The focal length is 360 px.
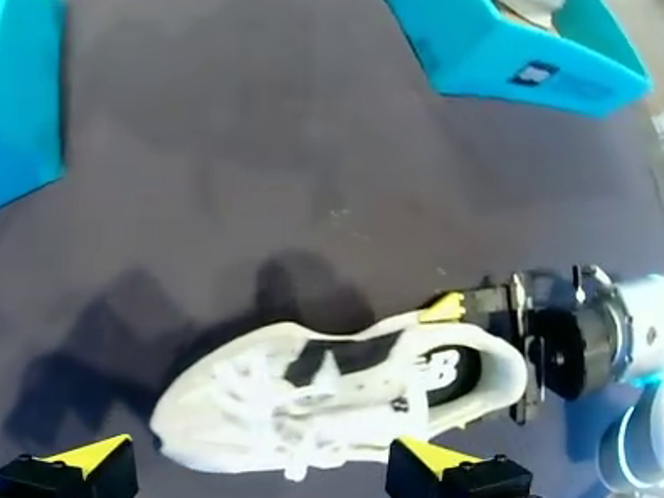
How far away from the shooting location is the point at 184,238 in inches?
11.58

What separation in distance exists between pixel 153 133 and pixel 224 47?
12.4cm

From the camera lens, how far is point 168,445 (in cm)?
21.6

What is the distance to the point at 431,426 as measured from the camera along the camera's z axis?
234 millimetres

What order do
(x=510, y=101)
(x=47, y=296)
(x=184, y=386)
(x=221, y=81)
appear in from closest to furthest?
(x=184, y=386), (x=47, y=296), (x=221, y=81), (x=510, y=101)

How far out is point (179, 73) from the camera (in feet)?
1.035

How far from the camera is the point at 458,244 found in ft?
1.139

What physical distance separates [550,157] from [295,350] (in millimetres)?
407

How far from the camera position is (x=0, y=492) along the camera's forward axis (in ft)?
0.127

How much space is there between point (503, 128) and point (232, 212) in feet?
1.091

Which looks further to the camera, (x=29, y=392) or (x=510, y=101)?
(x=510, y=101)

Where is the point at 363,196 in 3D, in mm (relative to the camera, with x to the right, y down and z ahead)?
(31, -50, 333)

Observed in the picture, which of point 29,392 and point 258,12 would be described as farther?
point 258,12

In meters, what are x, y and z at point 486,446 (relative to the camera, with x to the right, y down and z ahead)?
(0.184, 0.207, 0.327)

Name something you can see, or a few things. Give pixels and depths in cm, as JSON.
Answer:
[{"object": "shoe", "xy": [318, 391], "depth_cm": 22.0}]

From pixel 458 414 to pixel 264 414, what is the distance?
0.481 feet

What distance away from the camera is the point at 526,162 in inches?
15.21

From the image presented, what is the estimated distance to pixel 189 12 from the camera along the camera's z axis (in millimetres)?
329
